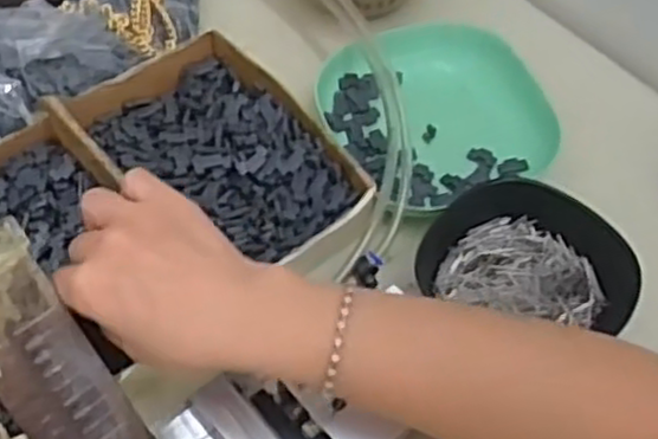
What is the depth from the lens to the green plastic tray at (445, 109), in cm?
54.6
